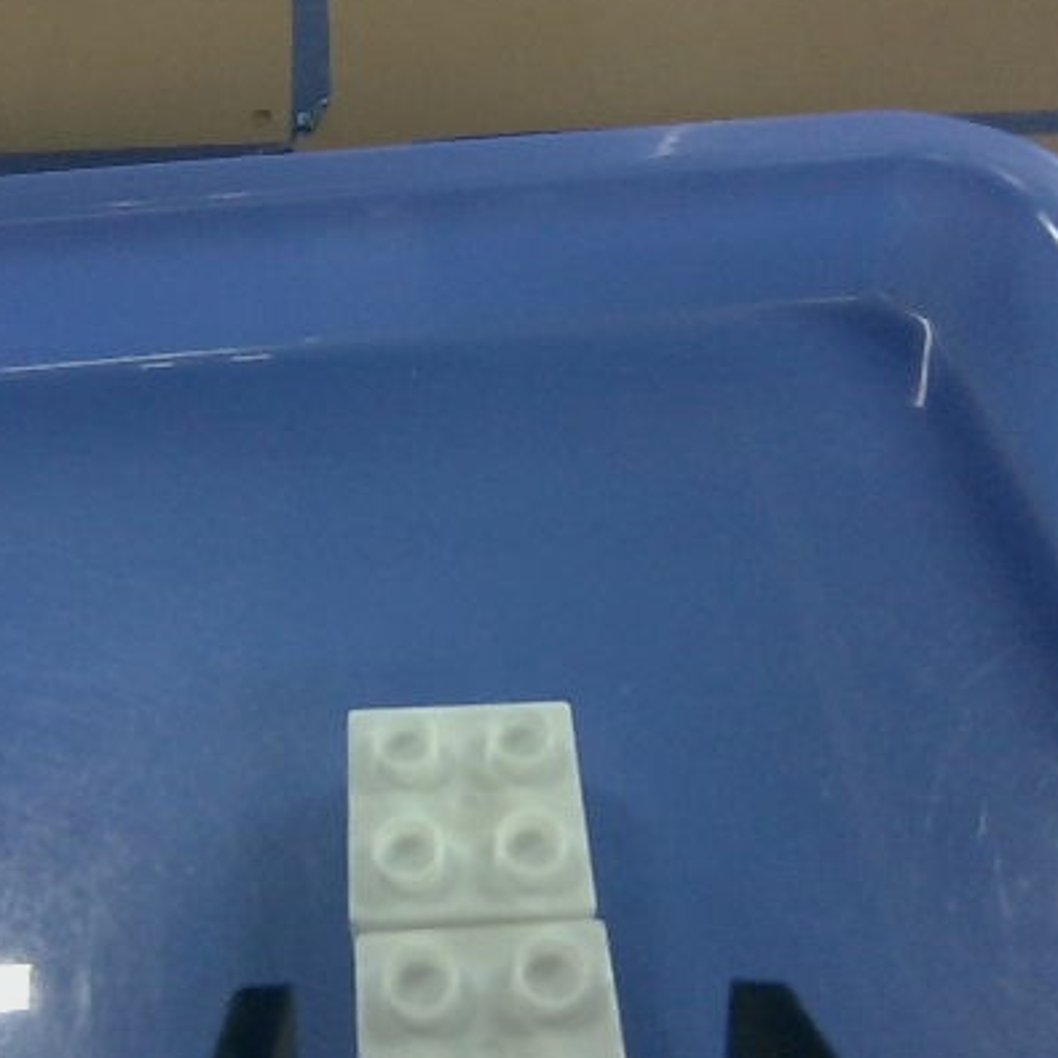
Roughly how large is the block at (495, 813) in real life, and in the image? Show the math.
Physical span ≈ 3.1 cm
Edges: (350, 821), (582, 809)
Span in the image = √((582 − 350)² + (821 − 809)²) = 232 px
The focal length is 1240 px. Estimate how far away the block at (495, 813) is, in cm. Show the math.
Depth = focal length × physical span / span in the image = 1240 × 3.1 / 232 = 16.6 cm
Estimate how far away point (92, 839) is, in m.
0.187
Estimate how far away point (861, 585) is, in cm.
21.2
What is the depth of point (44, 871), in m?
0.184
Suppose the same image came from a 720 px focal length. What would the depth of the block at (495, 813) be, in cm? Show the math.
Depth = focal length × physical span / span in the image = 720 × 3.1 / 232 = 9.6 cm
